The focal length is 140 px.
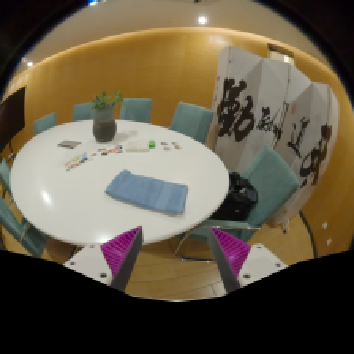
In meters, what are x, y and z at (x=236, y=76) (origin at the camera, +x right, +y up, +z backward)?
(0.648, 1.097, -1.109)

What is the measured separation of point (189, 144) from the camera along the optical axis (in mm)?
1058

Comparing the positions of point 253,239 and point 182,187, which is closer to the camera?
point 182,187

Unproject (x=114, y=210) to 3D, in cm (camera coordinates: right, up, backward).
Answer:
(-24.9, -13.7, -49.9)

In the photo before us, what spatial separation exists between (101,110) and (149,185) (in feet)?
2.204

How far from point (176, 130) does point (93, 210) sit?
140.7 centimetres

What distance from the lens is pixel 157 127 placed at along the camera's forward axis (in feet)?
4.329

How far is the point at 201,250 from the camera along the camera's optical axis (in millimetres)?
1162

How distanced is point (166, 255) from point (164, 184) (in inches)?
31.94

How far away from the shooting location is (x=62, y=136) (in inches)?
40.34

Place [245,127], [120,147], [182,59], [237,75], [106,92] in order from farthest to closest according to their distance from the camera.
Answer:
[106,92] > [182,59] > [245,127] > [237,75] > [120,147]

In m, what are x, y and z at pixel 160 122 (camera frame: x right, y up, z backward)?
(-0.381, 1.226, -2.963)

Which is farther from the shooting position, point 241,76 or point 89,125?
point 89,125

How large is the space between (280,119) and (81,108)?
8.506 ft

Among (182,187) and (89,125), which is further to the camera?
(89,125)

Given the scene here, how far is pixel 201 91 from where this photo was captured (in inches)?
90.45

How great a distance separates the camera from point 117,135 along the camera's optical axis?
1082mm

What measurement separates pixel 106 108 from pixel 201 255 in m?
1.451

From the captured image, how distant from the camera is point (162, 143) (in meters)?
1.028

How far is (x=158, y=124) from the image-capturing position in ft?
9.790

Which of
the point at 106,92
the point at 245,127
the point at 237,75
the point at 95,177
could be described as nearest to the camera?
the point at 95,177

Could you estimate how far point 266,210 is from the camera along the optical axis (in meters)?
0.676

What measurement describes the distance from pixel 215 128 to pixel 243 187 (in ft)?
3.224
